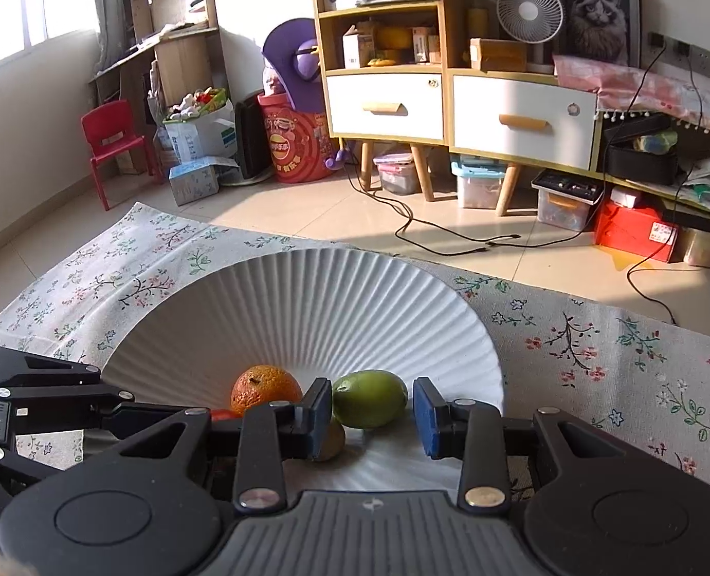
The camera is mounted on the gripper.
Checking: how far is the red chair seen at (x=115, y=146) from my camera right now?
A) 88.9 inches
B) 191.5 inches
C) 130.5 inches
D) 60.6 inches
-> D
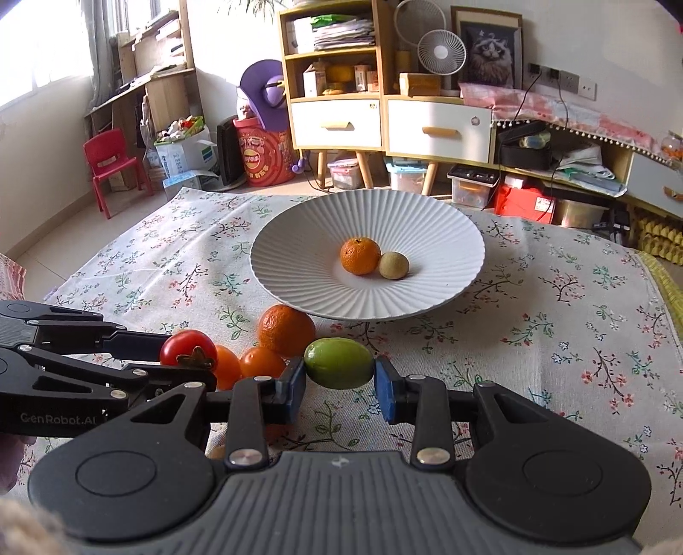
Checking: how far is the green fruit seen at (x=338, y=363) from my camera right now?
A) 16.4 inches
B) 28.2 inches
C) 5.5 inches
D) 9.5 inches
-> C
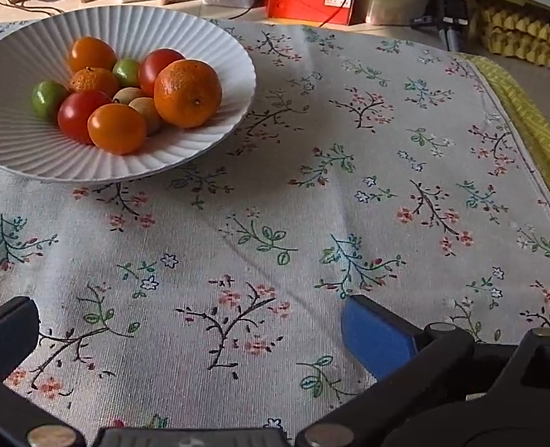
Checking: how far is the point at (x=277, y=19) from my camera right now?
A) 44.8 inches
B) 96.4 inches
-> A
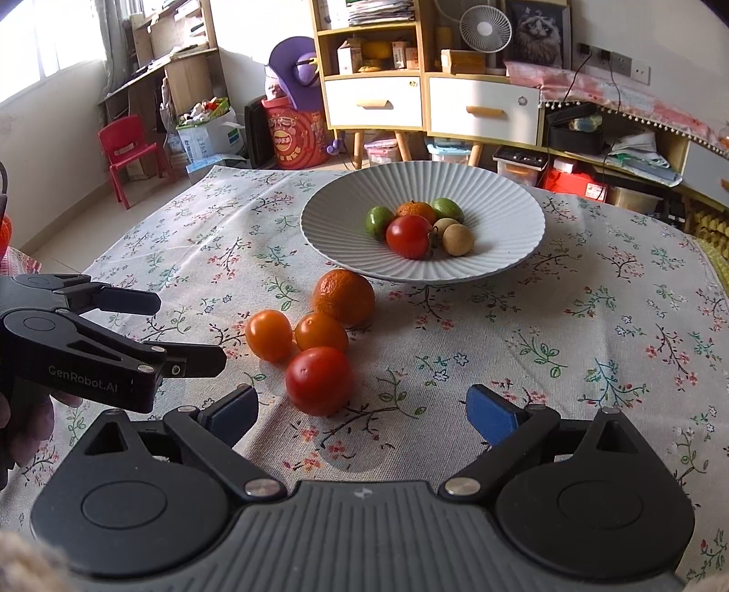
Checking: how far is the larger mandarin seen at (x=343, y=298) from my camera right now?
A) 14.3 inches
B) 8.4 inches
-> B
